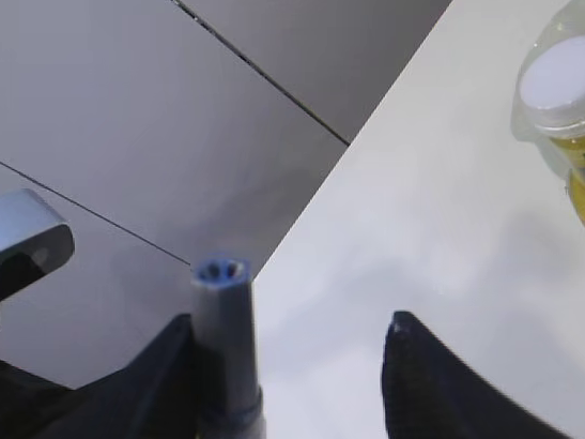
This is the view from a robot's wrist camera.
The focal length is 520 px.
sensor-to-bottle distance:
21.3 centimetres.
L/R of the bottle w.r.t. gripper:
Right.
vertical aim offset for the bottle, gripper frame:
3.2 centimetres up.
